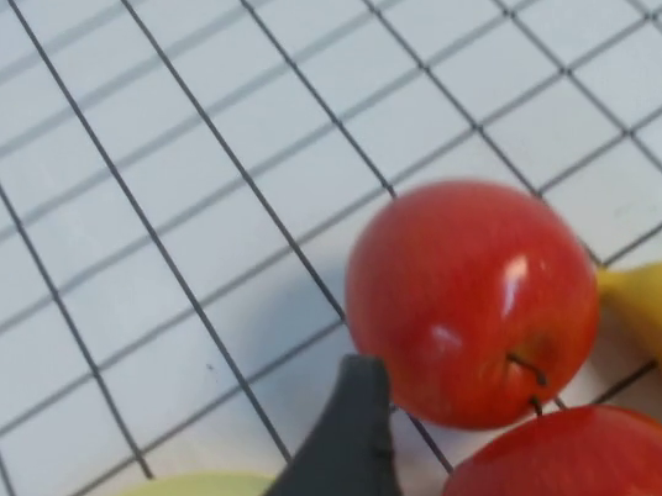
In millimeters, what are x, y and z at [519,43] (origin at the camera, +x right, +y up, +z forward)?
(90, 98, 361)

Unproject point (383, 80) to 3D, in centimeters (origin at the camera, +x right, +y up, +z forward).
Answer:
(2.5, 8.1, 36.4)

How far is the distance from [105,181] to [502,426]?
0.744 ft

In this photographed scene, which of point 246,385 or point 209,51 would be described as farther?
point 209,51

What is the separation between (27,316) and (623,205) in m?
0.265

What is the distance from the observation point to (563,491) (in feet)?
0.649

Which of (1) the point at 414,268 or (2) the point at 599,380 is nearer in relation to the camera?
(1) the point at 414,268

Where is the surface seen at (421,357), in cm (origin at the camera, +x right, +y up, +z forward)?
(2.7, -3.2, 21.8)

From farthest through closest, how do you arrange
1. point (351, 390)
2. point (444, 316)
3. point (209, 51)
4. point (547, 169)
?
point (209, 51)
point (547, 169)
point (444, 316)
point (351, 390)

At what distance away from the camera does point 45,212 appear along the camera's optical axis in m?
0.361

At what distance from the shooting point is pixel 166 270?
1.110ft

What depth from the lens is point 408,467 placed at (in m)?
0.283

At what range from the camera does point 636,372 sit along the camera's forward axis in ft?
0.938

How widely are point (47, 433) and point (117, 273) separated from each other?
0.075 m

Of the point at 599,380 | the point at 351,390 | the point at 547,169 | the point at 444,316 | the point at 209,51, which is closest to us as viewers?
the point at 351,390

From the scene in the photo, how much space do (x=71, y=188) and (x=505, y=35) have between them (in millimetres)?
224

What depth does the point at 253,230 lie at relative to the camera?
34.1 centimetres

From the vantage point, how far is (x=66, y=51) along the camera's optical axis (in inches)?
15.83

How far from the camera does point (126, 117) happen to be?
0.378 meters

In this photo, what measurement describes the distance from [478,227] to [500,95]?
0.149 m

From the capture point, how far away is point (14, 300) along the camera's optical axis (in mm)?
342

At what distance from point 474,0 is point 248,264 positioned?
175 millimetres
